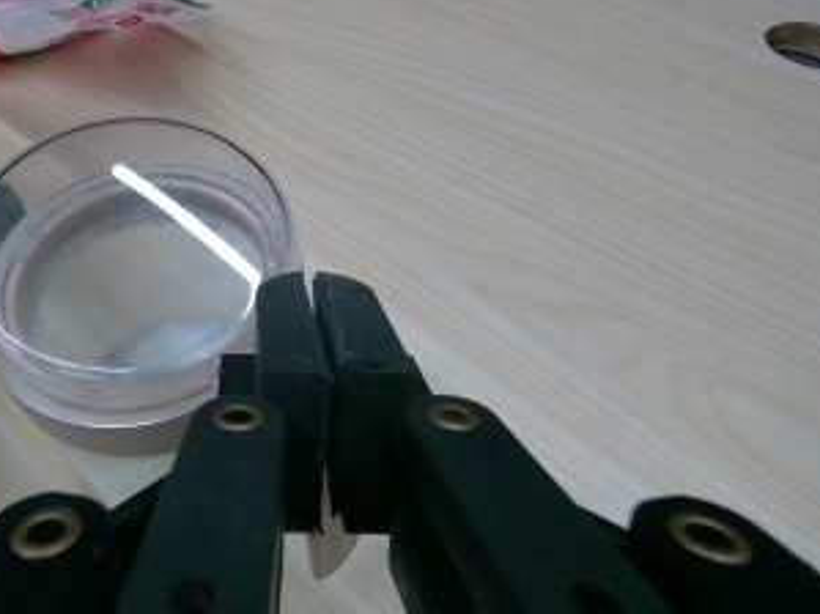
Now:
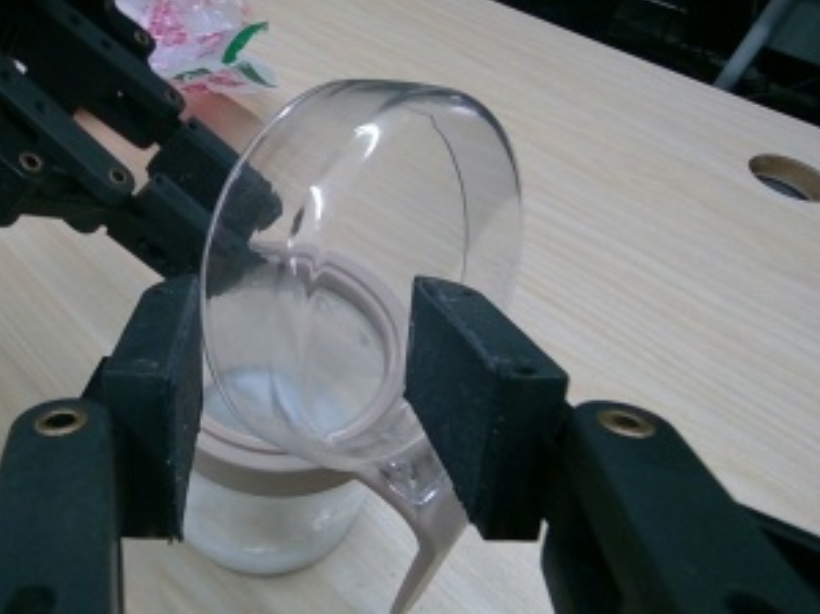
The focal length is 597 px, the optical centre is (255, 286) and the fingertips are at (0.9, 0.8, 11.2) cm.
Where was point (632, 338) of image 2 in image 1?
[618, 245]
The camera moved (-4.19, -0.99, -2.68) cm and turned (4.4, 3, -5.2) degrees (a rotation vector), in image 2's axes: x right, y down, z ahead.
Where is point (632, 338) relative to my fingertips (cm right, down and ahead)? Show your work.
Match in image 1: (618, 245)
Lens distortion: small
Corrected for the turn = (618, 245) rotated by (-4.4, -3, 5.2) degrees = (577, 322)
Parallax in x = 577 - 632 = -55 px
Pixels from centre = 577 - 255 = 322 px
Depth = (focal length * move right - pixels from centre * move ahead) / parallax = (597 * (-4.19) - 322 * (-2.68)) / (-55) = (-2501.43 - (-862.96)) / (-55) = -1638.47 / (-55) = 29.8 cm
Right of the camera ~ 19.0 cm
Down from the camera ~ 2.6 cm
Offset = (right, down, depth) - fingertips = (19.0, 2.6, 29.8) - (0.9, 0.8, 11.2) = (18.1, 1.8, 18.6) cm
If I closed now, would that point be between the fingertips? no
